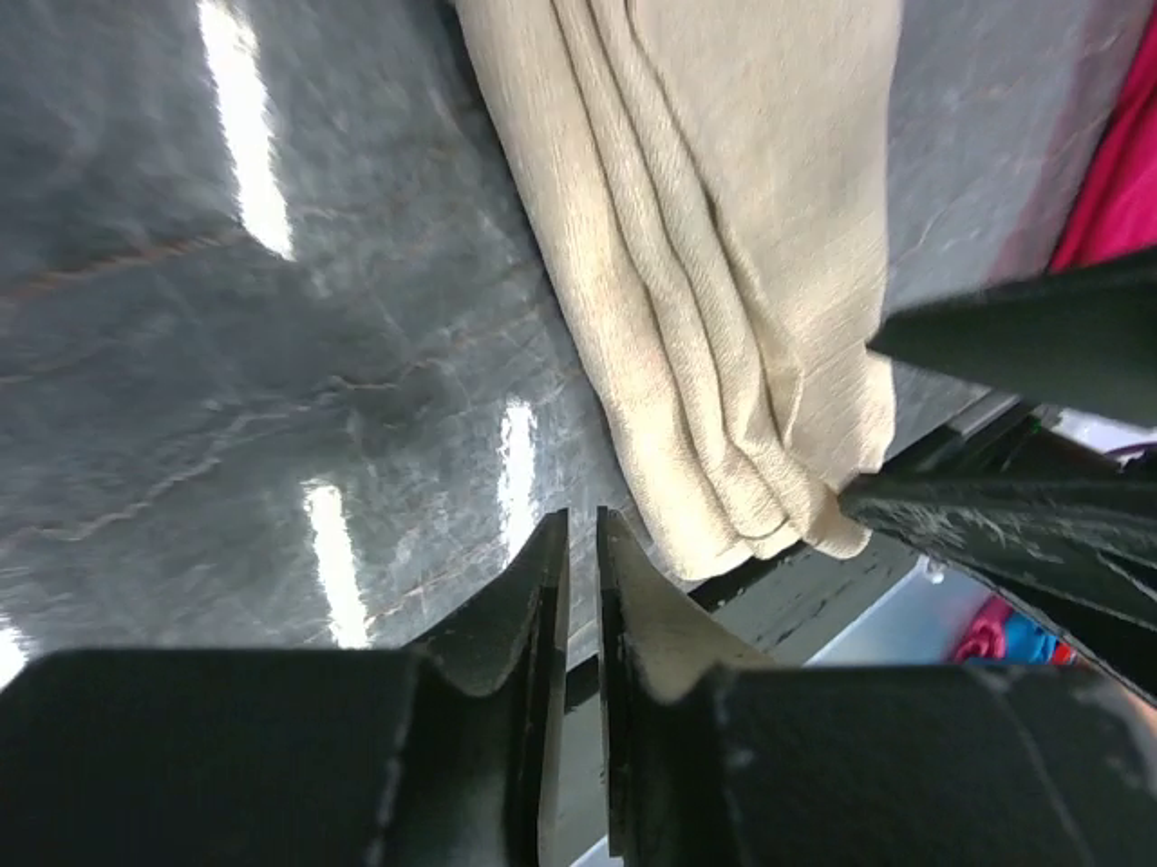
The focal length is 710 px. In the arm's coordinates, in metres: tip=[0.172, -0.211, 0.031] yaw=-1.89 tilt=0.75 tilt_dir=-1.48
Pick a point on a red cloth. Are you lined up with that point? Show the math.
Red cloth: pixel (1114, 215)
Going straight down, the gripper lands at: (510, 468)
Gap right in the picture ≈ 0.333 m
Gap up in the picture ≈ -0.004 m
Picture right, in the arm's axes = (cos(yaw), sin(yaw)) = (cos(-1.89), sin(-1.89)) = (-0.314, -0.949)
Picture up, in the arm's axes = (-sin(yaw), cos(yaw)) = (0.949, -0.314)
Move = gap right * picture right + gap up * picture up = 0.333 * (-0.314, -0.949) + (-0.004) * (0.949, -0.314) = (-0.108, -0.315) m
New position = tip + move = (0.172, -0.211) + (-0.108, -0.315) = (0.064, -0.526) m
Distance to move = sqrt((-0.108)^2 + (-0.315)^2) = 0.333 m
Lined up (within 0.02 m)? 0.333 >= 0.02, so no
